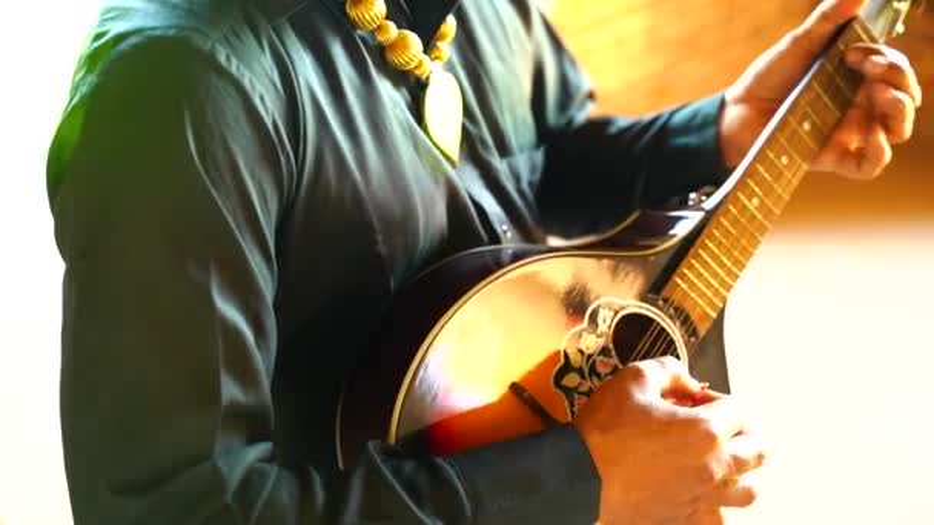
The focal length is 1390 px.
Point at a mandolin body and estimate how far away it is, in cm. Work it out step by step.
Position in the image: (516, 336)
Edges: (338, 419), (704, 214)
Size in pixels = √((704 - 338)² + (419 - 214)²) = 420 px
Physical size ≈ 27.7 cm
Depth = focal length × physical size / size in pixels = 1390 × 27.7 / 420 = 91.7 cm
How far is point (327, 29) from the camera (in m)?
0.879
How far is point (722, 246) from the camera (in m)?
1.030
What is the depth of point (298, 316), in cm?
89.1
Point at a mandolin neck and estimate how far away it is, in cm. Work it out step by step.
Position in the image: (764, 181)
Edges: (684, 310), (865, 25)
Size in pixels = √((865 - 684)² + (310 - 25)²) = 338 px
Physical size ≈ 25.9 cm
Depth = focal length × physical size / size in pixels = 1390 × 25.9 / 338 = 106.5 cm
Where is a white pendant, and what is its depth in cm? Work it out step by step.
Position in the image: (444, 112)
Edges: (437, 66), (452, 161)
Size in pixels = √((452 - 437)² + (161 - 66)²) = 96 px
Physical size ≈ 6.8 cm
Depth = focal length × physical size / size in pixels = 1390 × 6.8 / 96 = 98.5 cm
